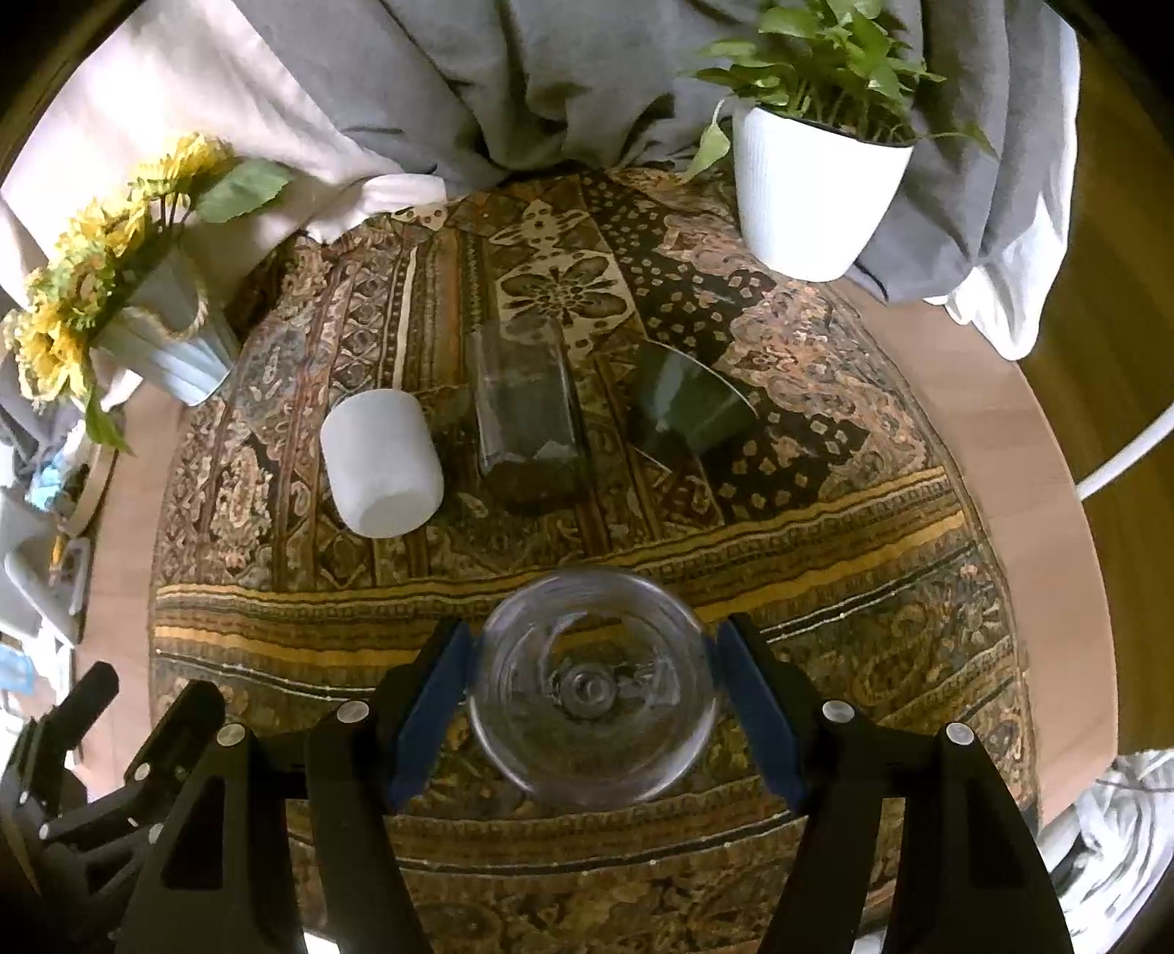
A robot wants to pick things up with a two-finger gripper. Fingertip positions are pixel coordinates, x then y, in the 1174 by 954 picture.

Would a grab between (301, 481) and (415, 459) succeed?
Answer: No

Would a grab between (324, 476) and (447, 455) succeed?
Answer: Yes

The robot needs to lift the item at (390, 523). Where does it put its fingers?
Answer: [[324, 500], [448, 430]]

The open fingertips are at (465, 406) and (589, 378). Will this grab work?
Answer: Yes

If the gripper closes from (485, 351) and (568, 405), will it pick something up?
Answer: No

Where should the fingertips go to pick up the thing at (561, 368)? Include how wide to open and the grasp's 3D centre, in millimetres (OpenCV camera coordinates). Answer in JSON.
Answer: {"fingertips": [[466, 433], [598, 401]], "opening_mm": 76, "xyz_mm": [-34, -48, 245]}

